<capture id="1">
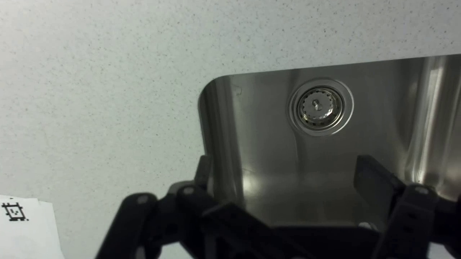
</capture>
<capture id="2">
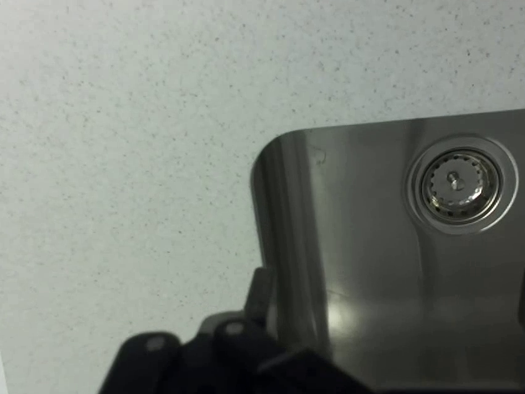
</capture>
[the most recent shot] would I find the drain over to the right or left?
right
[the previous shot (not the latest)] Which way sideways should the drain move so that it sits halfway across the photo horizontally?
left
